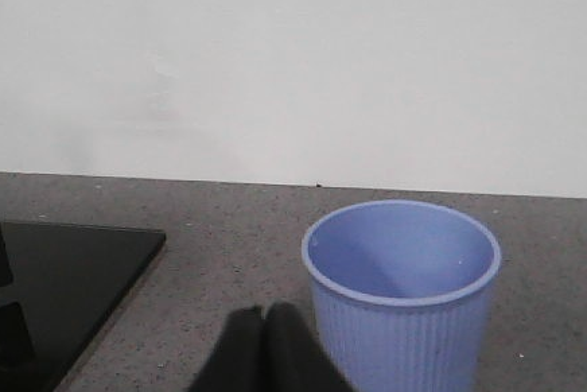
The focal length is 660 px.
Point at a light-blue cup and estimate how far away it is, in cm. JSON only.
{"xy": [404, 271], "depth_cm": 32.0}
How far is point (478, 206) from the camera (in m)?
0.520
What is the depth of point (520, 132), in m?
0.523
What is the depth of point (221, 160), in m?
0.597
